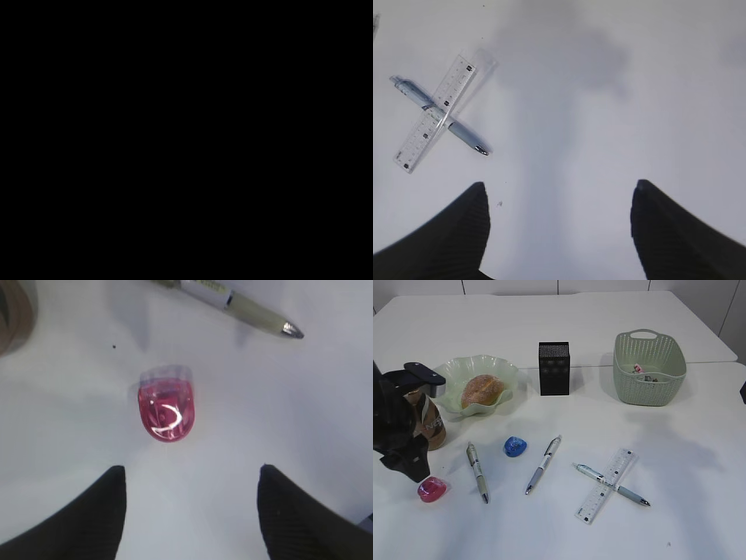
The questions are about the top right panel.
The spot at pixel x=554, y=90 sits 0.326 metres from the camera.
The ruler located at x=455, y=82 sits 0.324 metres from the camera.
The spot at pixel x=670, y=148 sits 0.314 metres from the camera.
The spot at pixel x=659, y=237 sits 0.091 metres from the camera.
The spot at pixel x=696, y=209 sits 0.316 metres from the camera.
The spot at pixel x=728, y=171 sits 0.308 metres from the camera.
